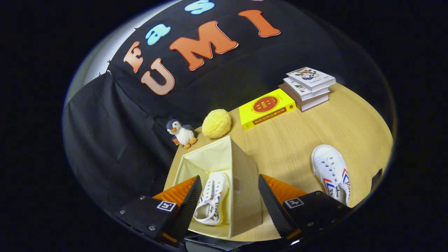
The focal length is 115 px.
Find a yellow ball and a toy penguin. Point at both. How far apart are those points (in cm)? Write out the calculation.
Yellow ball: pixel (216, 123), depth: about 52.0 cm
Toy penguin: pixel (182, 133), depth: about 64.7 cm
Gap across the image: about 22.8 cm
Depth gap = 64.7 - 52.0 = 12.7 cm
Total distance = sqrt(gap across the image^2 + depth gap^2) = sqrt(22.8^2 + 12.7^2) = 26.1 cm
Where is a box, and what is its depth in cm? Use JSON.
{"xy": [245, 189], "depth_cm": 19.6}
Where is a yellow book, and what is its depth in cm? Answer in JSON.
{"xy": [266, 107], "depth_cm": 48.5}
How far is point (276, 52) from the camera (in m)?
0.48
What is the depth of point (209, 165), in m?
0.35
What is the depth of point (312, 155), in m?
0.24
